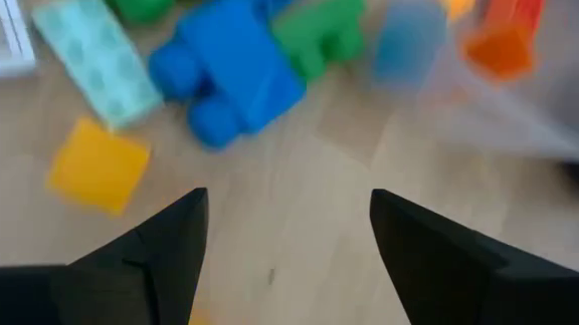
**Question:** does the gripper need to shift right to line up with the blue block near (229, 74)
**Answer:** no

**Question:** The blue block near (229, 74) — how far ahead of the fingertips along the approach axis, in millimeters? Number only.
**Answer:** 56

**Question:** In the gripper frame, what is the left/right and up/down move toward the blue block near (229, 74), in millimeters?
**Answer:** left: 25, up: 34

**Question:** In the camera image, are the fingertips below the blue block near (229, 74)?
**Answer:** yes

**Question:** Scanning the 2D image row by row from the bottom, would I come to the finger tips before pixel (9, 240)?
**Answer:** no

